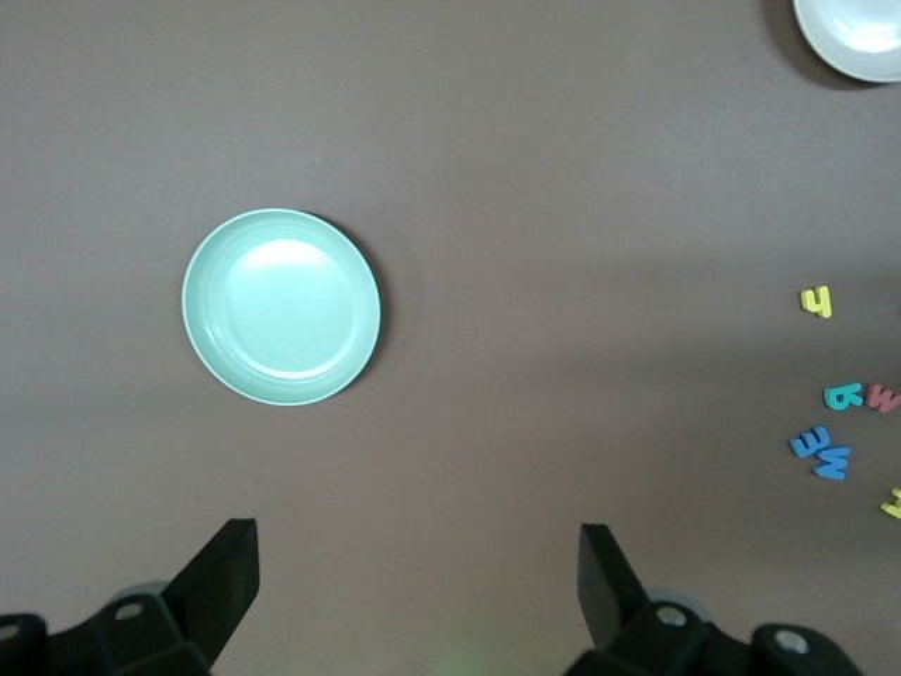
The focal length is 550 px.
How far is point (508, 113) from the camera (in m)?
0.526
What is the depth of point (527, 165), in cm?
53.7
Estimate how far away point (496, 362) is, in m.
0.581
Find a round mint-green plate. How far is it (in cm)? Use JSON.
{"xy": [279, 292], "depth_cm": 56.3}
